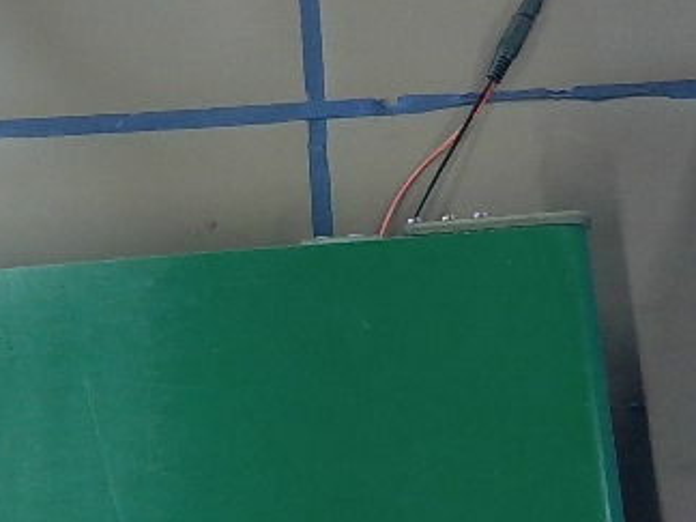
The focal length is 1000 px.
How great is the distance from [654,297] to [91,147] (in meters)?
0.291

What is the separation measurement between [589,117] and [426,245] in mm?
147

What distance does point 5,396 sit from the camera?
40.6 cm

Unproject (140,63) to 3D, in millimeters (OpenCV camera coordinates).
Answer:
(-106, -101, 518)

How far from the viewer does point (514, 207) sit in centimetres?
51.1

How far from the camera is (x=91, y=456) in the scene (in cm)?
40.2

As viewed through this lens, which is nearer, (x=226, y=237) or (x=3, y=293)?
(x=3, y=293)

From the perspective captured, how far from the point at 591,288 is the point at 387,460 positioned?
11.5 cm

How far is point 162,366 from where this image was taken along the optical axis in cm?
41.2

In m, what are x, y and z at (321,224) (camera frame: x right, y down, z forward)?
(-0.014, -0.018, 0.504)

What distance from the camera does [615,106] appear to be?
52.6cm

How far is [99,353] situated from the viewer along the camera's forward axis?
41.2 centimetres

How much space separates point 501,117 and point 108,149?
20.0 cm

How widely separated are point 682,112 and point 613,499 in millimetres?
217

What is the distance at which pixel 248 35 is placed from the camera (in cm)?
52.5

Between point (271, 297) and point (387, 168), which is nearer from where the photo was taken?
point (271, 297)

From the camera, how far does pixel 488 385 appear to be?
1.371ft

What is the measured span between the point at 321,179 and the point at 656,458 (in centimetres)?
21.4

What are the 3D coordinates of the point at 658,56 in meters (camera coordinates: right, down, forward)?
(0.158, -0.104, 0.534)

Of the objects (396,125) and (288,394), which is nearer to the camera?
(288,394)

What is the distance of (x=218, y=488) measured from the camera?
1.318 ft
